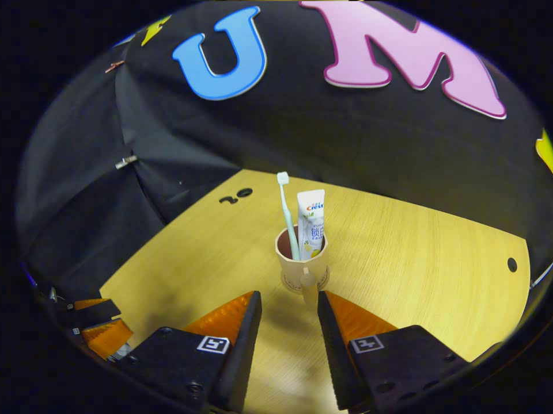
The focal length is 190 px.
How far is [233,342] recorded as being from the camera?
6.9cm

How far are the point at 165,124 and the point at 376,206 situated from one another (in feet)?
2.699

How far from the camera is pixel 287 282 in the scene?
303 mm

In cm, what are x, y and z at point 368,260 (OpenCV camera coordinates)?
(17.3, 11.5, 30.4)

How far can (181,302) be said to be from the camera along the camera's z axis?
0.295 metres

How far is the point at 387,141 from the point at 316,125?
16.5 centimetres

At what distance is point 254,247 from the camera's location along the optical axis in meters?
0.396

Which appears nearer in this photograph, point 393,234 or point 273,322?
point 273,322

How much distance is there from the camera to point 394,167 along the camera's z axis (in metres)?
0.354

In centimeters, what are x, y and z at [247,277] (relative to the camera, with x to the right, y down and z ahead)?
(-5.7, 15.4, 33.1)

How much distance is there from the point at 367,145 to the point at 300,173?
9.96 inches

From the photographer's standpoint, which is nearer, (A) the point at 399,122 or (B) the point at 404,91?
(B) the point at 404,91

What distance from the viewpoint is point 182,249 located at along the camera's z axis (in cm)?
42.8

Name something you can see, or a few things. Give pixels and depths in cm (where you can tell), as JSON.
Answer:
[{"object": "white toothpaste tube", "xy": [311, 221]}, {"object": "beige cup", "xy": [301, 265]}, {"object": "round coaster", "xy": [324, 281], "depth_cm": 29.1}, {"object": "pale toothbrush", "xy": [285, 207]}]

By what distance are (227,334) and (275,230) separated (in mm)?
356

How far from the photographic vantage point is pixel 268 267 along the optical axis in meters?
0.344

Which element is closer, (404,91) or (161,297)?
(404,91)

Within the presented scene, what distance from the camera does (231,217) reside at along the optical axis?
1.671 ft
